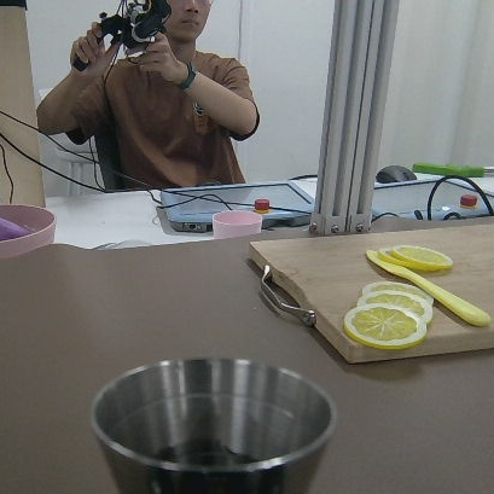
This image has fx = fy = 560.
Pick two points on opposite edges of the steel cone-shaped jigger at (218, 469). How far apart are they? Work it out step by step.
Real size ≈ 5.5 cm
Endpoints: (111, 469), (314, 469)
Apparent size = 314 − 111 = 203 px
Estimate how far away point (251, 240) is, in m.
0.658
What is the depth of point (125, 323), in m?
0.484
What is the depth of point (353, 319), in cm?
42.8
